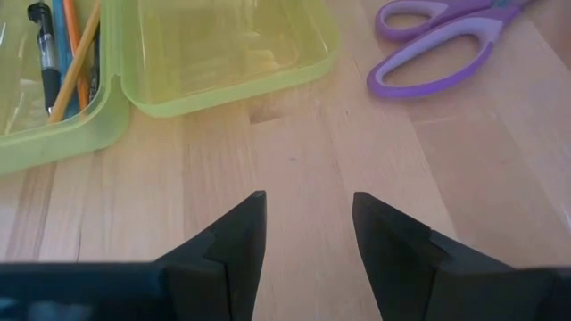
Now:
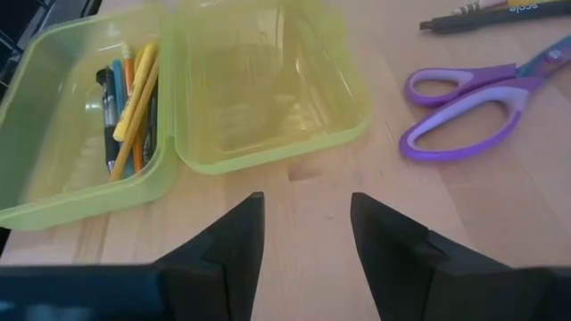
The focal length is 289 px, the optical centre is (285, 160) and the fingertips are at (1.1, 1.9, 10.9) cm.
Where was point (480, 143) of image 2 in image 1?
[450, 77]
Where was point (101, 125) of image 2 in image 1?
[38, 67]
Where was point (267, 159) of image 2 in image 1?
[228, 99]
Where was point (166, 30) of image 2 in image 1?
out of view
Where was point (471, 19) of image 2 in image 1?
out of view
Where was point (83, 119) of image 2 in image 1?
[17, 61]
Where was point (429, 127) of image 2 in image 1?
[398, 62]
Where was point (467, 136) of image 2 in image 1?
[437, 71]
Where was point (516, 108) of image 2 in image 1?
[488, 39]
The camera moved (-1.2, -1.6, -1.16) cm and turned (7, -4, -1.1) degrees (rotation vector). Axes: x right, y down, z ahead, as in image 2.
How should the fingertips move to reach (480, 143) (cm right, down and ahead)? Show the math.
Same point in image 1: (450, 77)
Lens distortion: small
Without the rotation = (450, 77) rotated by (-7, 4, 1.1) degrees = (474, 115)
Disparity in y = 115 - 143 = -28 px
Pixels from centre = 115 - 160 = -45 px
Depth = (focal length · move down - pixels from centre · move ahead) / disparity = (289 · (-1.6) - (-45) · (-1.16)) / (-28) = (-462.4 - 52.2) / (-28) = -514.6 / (-28) = 18.4 cm
Right of the camera ≈ 12.6 cm
Down from the camera ≈ -1.1 cm
Offset = (right, down, depth) - fingertips = (12.6, -1.1, 18.4) - (1.1, 1.9, 10.9) = (11.5, -3.0, 7.5) cm
Between the fingers? no
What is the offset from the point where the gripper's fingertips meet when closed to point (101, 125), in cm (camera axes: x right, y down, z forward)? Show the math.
Same point in image 1: (38, 67)
Lens distortion: small
Without the rotation = (38, 67) rotated by (-7, 4, 1.1) degrees = (79, 104)
Disparity in x = 79 - 101 = -22 px
Pixels from centre = 79 - 285 = -206 px
Depth = (focal length · move right - pixels from centre · move ahead) / disparity = (289 · (-1.2) - (-206) · (-1.16)) / (-22) = (-346.8 - 238.96) / (-22) = -585.76 / (-22) = 26.6 cm
Right of the camera ≈ -17.1 cm
Down from the camera ≈ -3.3 cm
Offset = (right, down, depth) - fingertips = (-17.1, -3.3, 26.6) - (1.1, 1.9, 10.9) = (-18.2, -5.2, 15.7) cm
Between the fingers? no
